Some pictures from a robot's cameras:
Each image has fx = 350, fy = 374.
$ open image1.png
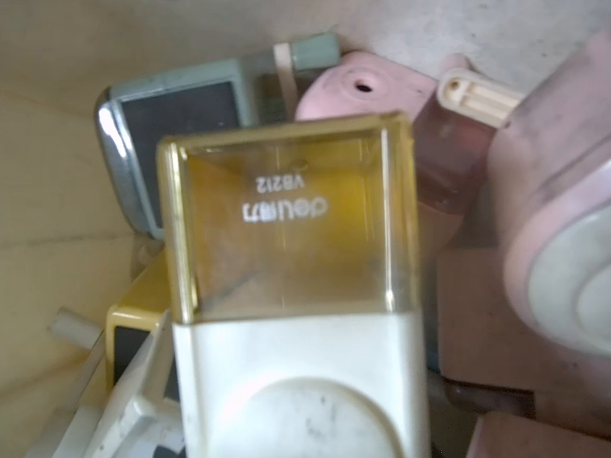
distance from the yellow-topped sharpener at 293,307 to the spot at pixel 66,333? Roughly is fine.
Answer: Approximately 0.14 metres.
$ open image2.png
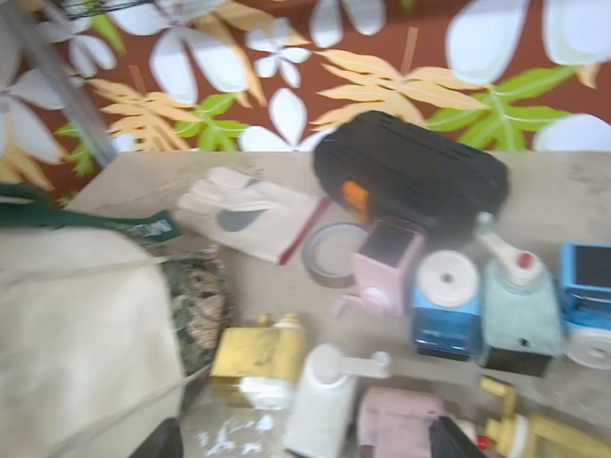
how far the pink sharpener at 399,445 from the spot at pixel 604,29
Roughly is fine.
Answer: Approximately 0.48 metres.
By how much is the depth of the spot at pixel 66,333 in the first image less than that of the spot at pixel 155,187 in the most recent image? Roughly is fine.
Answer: 0.51 metres.
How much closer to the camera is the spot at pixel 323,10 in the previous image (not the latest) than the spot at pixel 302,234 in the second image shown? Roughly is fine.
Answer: 0.36 metres.
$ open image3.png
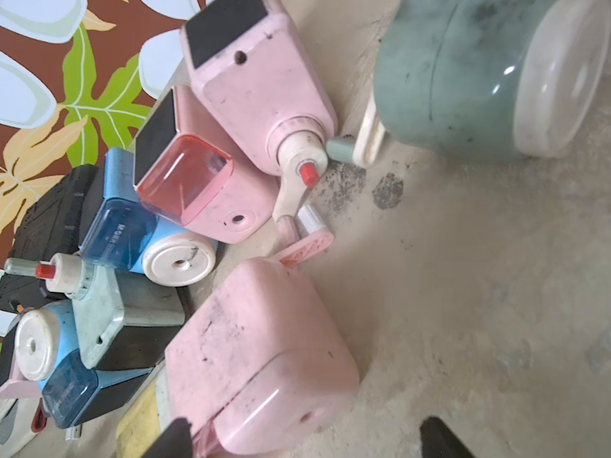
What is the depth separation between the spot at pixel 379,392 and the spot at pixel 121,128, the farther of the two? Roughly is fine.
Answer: Approximately 0.33 metres.
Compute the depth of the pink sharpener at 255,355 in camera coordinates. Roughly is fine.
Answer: Approximately 0.13 metres.
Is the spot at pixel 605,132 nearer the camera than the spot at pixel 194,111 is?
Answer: Yes.
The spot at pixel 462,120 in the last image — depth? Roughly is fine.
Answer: Approximately 0.12 metres.
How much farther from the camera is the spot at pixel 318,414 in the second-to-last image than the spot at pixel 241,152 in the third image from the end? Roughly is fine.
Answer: 0.20 metres.
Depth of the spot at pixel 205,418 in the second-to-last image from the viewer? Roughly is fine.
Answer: Approximately 0.34 metres.
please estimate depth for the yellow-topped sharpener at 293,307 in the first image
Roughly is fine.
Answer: Approximately 0.06 metres.
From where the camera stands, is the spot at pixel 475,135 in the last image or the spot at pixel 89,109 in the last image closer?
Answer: The spot at pixel 475,135 in the last image.
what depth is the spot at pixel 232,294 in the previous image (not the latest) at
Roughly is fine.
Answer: Approximately 0.44 metres.
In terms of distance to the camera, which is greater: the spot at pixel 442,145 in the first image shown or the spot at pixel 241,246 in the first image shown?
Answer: The spot at pixel 442,145 in the first image shown.
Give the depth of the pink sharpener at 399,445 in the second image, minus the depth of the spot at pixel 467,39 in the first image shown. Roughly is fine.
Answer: 0.13 metres.
